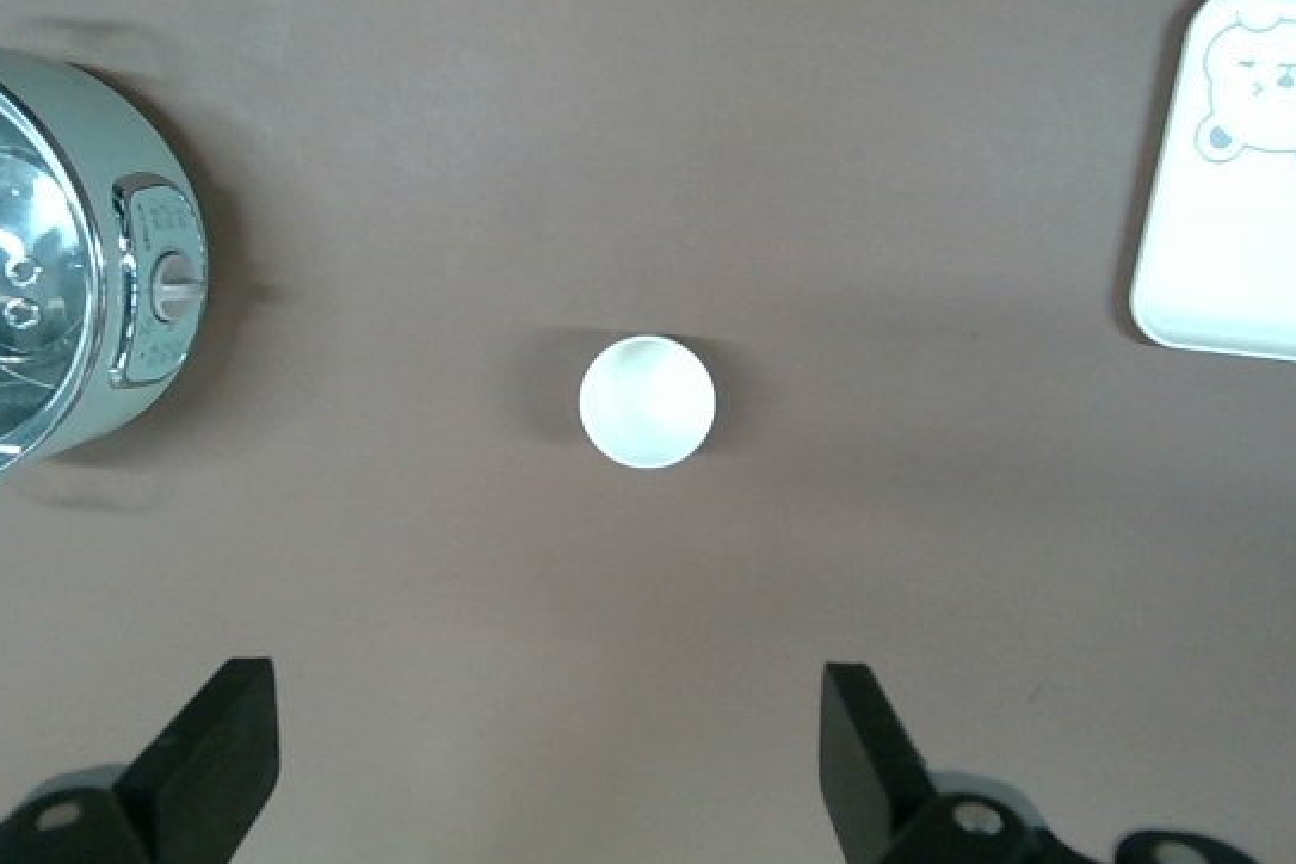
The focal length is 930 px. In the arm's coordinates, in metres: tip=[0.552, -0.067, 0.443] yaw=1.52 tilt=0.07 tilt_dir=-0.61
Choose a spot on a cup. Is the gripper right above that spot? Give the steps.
Cup: pixel (650, 395)
Spot straight below the gripper: (613, 376)
Error right in the image ~ 0.021 m
Error up in the image ~ -0.012 m
Image right, in the arm's axes = (cos(yaw), sin(yaw)) = (cos(1.52), sin(1.52)) = (0.051, 0.999)
Image up, in the arm's axes = (-sin(yaw), cos(yaw)) = (-0.999, 0.051)
Move = error right * image right + error up * image up = 0.021 * (0.051, 0.999) + (-0.012) * (-0.999, 0.051) = (0.013, 0.020) m
New position = tip + move = (0.552, -0.067) + (0.013, 0.020) = (0.565, -0.047) m
Distance to move = sqrt(0.013**2 + 0.020**2) = 0.024 m
Lined up (within 0.02 m)? 0.024 >= 0.02, so no
